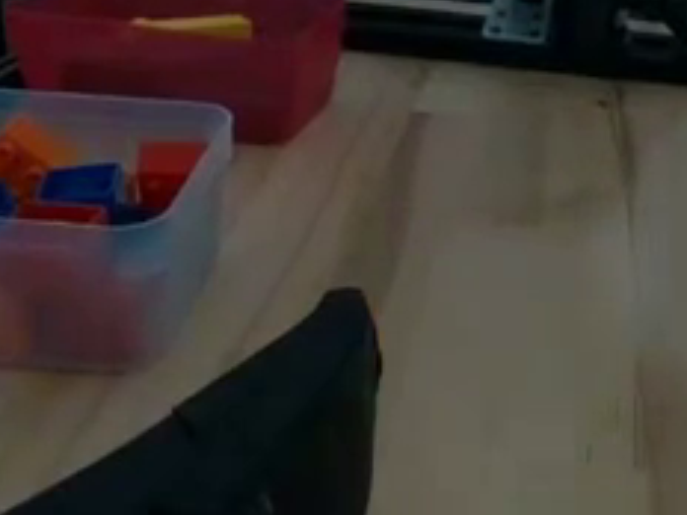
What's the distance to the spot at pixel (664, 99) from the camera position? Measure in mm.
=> Approx. 668mm
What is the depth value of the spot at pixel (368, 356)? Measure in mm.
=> Approx. 94mm
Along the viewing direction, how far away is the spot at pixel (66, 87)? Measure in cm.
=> Approx. 59.8cm
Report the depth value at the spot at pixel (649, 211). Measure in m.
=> Approx. 0.507m
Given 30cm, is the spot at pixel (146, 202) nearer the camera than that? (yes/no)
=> No
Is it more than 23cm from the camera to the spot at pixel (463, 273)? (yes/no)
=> Yes
